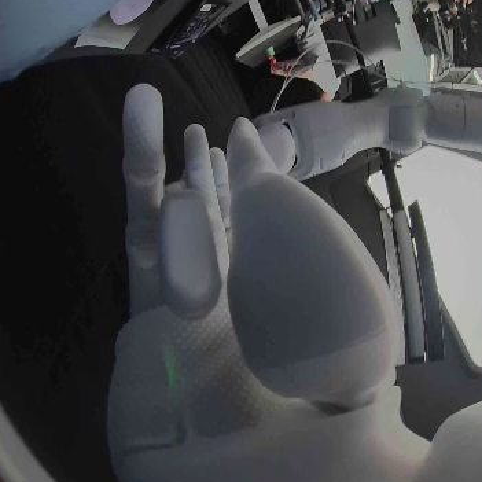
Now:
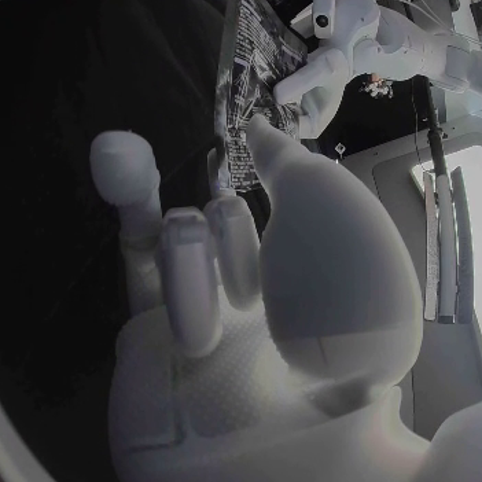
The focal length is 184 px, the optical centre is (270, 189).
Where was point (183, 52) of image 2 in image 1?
[117, 109]
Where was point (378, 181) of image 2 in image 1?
[336, 199]
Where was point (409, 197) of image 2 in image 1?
[368, 209]
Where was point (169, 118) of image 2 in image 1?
[105, 193]
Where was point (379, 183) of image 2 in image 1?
[337, 200]
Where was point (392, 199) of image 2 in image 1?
[351, 215]
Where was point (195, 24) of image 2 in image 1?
[131, 71]
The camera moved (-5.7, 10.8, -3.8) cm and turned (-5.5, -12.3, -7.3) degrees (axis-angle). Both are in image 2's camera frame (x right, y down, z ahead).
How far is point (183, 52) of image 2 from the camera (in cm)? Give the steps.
Same point in image 1: (117, 109)
Lens distortion: too large to triangulate
Estimated depth ≈ 70.7 cm
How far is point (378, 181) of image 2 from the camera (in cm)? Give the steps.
Same point in image 1: (336, 199)
Lens distortion: too large to triangulate
Estimated depth ≈ 215.0 cm
